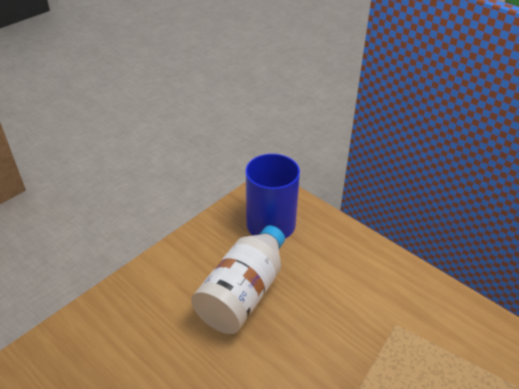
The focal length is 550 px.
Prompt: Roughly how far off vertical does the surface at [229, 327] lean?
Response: 0 deg

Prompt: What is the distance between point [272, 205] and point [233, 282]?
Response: 4.8 in

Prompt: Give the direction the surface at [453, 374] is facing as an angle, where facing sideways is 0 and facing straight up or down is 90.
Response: 90 deg

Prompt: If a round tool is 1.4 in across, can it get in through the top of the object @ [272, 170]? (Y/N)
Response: Y

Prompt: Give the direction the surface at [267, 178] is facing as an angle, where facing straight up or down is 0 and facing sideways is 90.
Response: 90 deg

